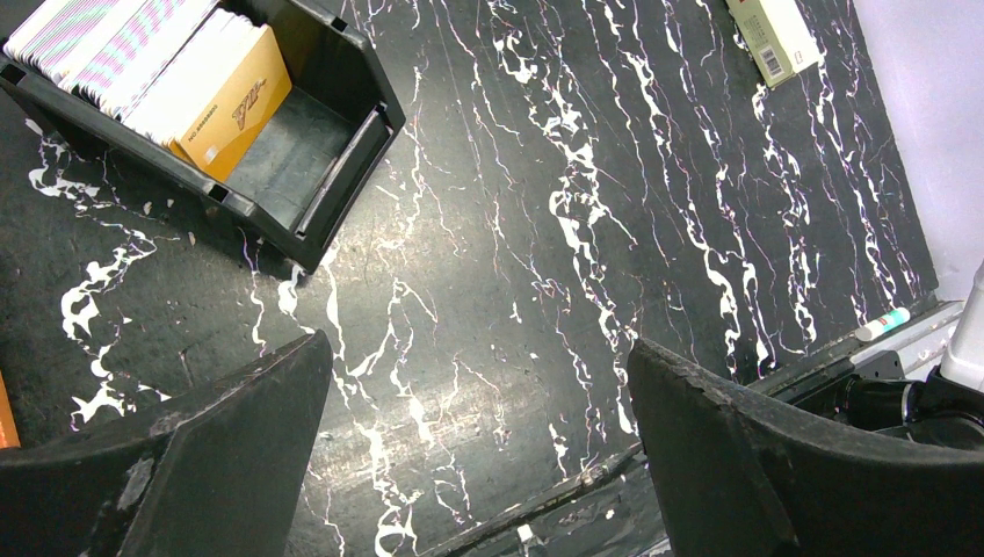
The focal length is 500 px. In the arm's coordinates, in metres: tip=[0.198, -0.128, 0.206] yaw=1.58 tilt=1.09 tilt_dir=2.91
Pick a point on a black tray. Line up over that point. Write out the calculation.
Black tray: pixel (335, 173)
Going straight down, the gripper lands at: (350, 352)
Error right in the picture ≈ -0.021 m
Error up in the picture ≈ 0.101 m
Picture right, in the arm's axes = (cos(yaw), sin(yaw)) = (cos(1.58), sin(1.58)) = (-0.009, 1.000)
Picture up, in the arm's axes = (-sin(yaw), cos(yaw)) = (-1.000, -0.009)
Move = error right × picture right + error up × picture up = -0.021 × (-0.009, 1.000) + 0.101 × (-1.000, -0.009) = (-0.101, -0.022) m
Goal = tip + move = (0.198, -0.128) + (-0.101, -0.022) = (0.097, -0.150) m
Length of the move = √((-0.101)² + (-0.022)²) = 0.103 m
Lined up to begin with (within 0.02 m)? 0.103 ≥ 0.02, so no
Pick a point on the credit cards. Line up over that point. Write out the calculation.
Credit cards: pixel (150, 70)
Going straight down, the gripper lands at: (350, 352)
Error right in the picture ≈ -0.116 m
Error up in the picture ≈ 0.136 m
Picture right, in the arm's axes = (cos(yaw), sin(yaw)) = (cos(1.58), sin(1.58)) = (-0.009, 1.000)
Picture up, in the arm's axes = (-sin(yaw), cos(yaw)) = (-1.000, -0.009)
Move = error right × picture right + error up × picture up = -0.116 × (-0.009, 1.000) + 0.136 × (-1.000, -0.009) = (-0.135, -0.117) m
Goal = tip + move = (0.198, -0.128) + (-0.135, -0.117) = (0.063, -0.245) m
Length of the move = √((-0.135)² + (-0.117)²) = 0.179 m
Lined up to begin with (within 0.02 m)? 0.179 ≥ 0.02, so no
